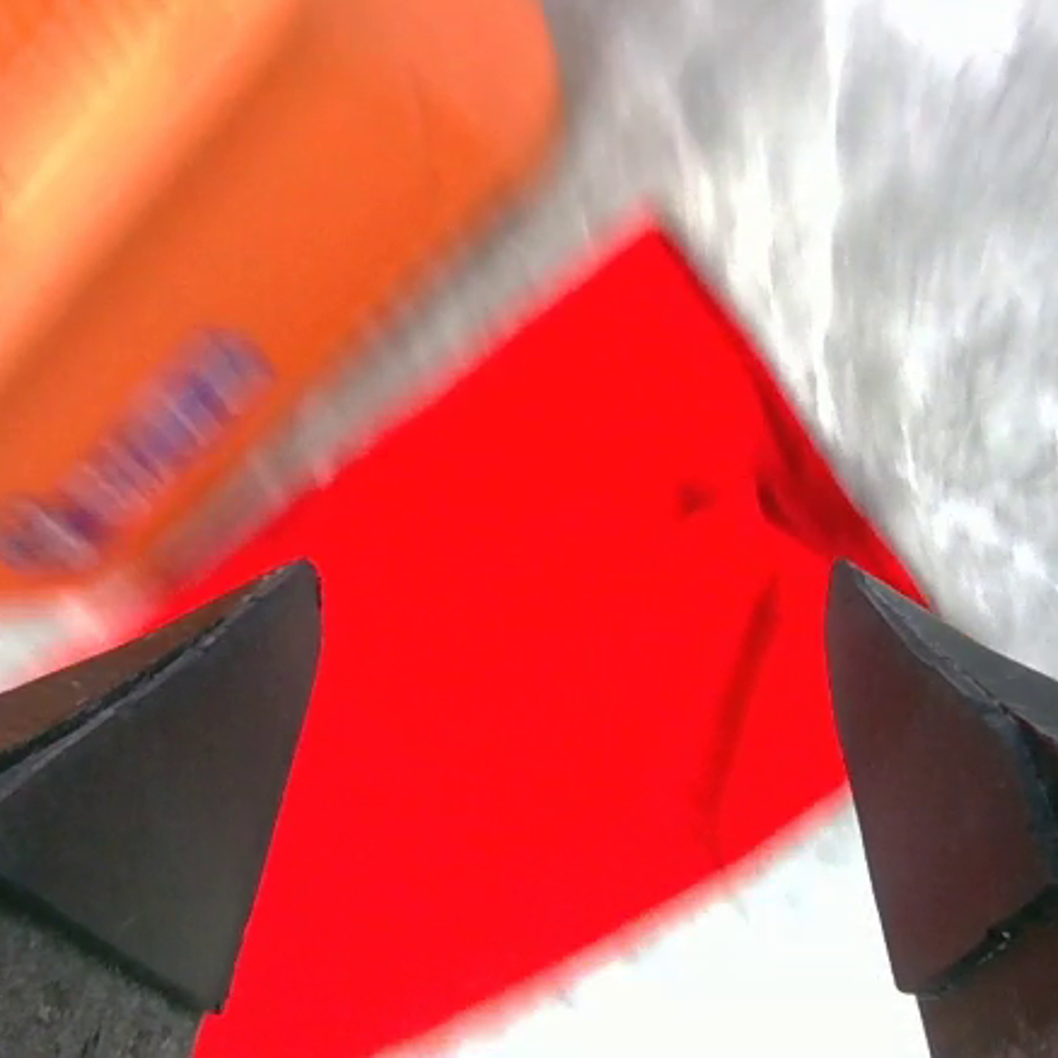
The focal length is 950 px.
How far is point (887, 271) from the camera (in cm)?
31.8
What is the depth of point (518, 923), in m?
0.343
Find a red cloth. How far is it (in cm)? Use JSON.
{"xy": [568, 713], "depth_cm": 34.4}
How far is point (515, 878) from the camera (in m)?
0.345
